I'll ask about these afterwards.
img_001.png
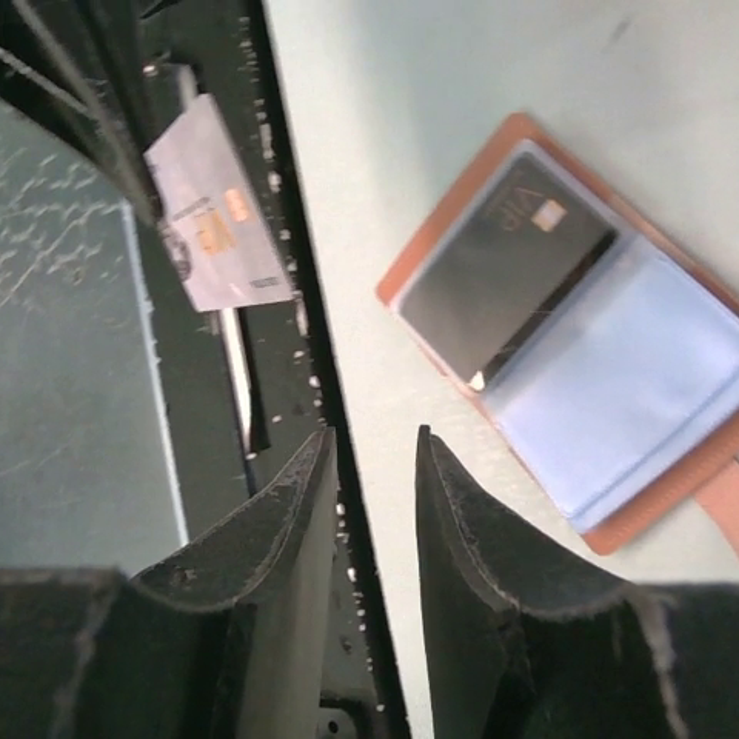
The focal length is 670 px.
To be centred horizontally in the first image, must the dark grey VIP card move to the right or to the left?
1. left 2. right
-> 1.
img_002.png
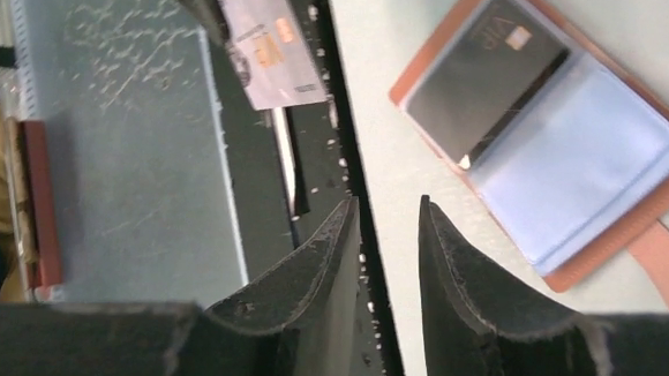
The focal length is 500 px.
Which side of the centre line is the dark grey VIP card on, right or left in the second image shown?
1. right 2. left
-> 1.
